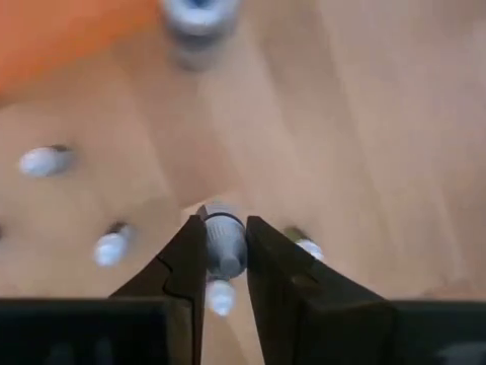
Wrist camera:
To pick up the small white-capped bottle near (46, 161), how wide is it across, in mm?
17 millimeters or so.
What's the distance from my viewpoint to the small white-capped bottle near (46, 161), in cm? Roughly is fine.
Estimated at 19 centimeters.
